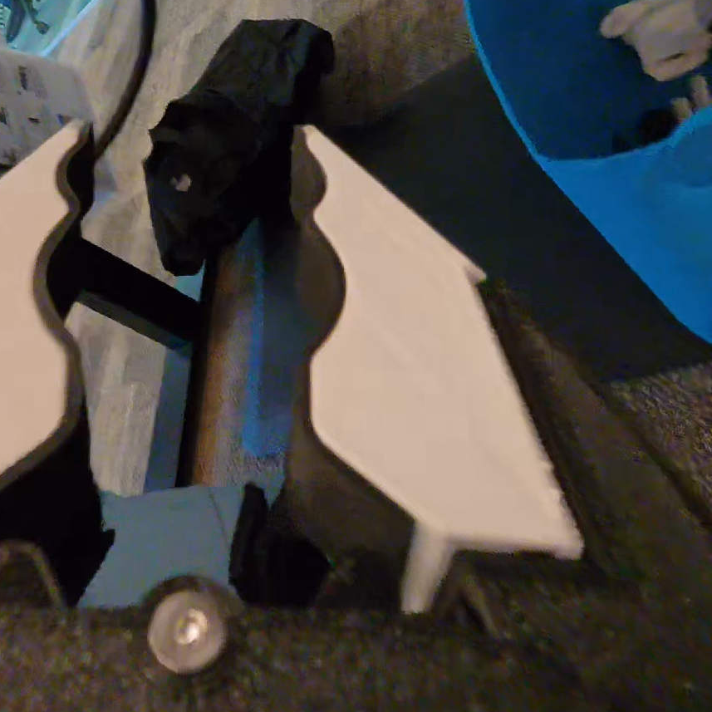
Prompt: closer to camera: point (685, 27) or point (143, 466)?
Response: point (685, 27)

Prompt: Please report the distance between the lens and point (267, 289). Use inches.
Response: around 41 inches

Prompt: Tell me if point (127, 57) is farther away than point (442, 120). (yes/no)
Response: yes

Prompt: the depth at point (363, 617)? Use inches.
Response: around 2 inches

